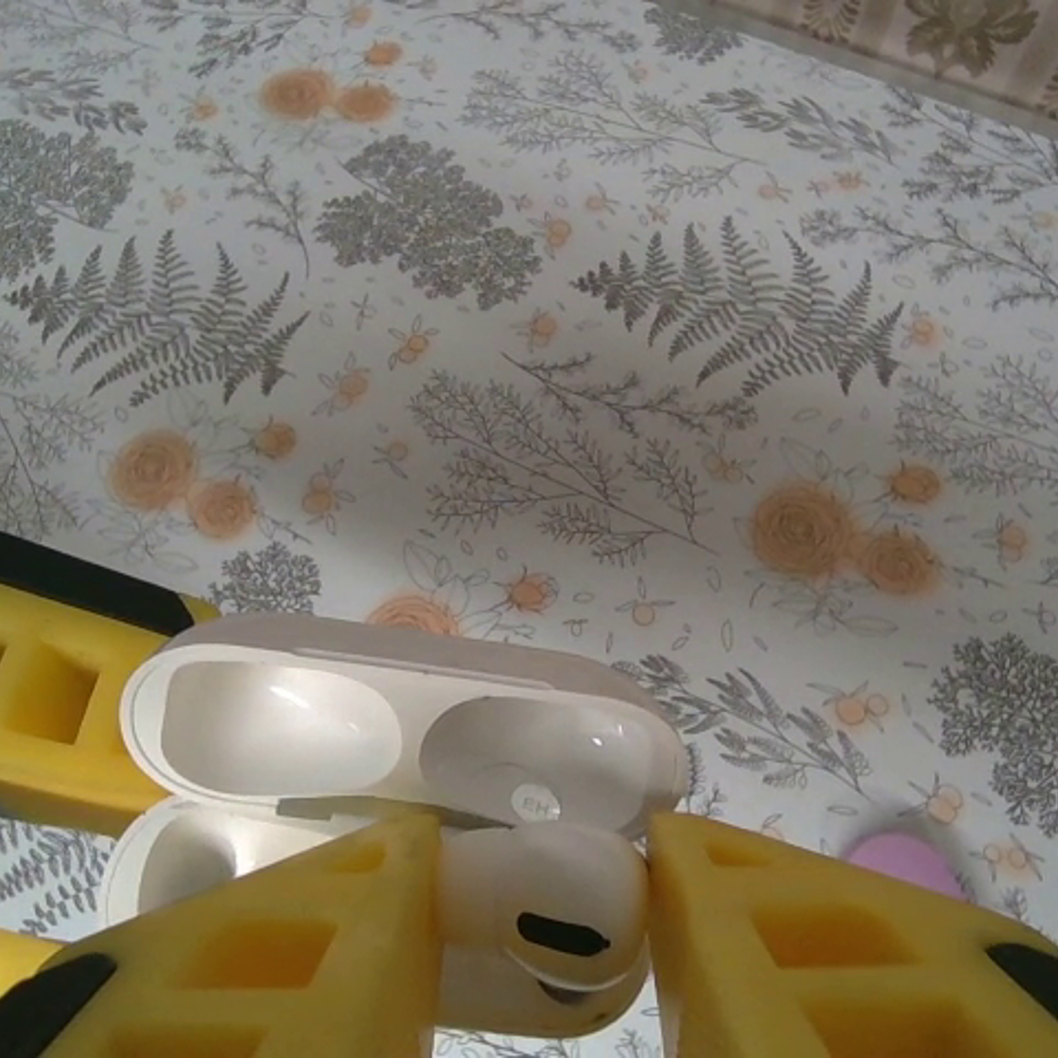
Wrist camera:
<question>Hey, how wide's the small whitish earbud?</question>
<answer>Approximately 0.020 metres.</answer>
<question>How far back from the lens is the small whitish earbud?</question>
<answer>It's about 0.082 metres away.</answer>
